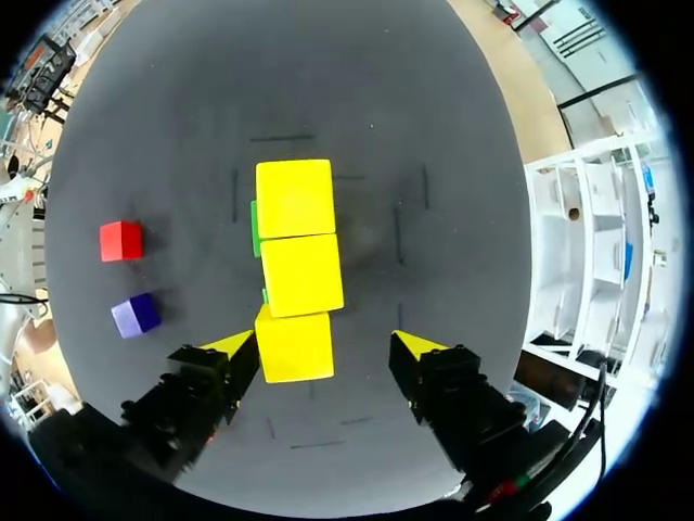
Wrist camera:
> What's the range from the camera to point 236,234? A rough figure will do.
6 inches
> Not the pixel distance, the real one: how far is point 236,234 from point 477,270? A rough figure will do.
9 inches
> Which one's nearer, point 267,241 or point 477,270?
point 267,241
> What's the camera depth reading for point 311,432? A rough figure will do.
7 inches
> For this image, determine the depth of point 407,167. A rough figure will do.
7 inches
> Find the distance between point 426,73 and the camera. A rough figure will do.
7 inches
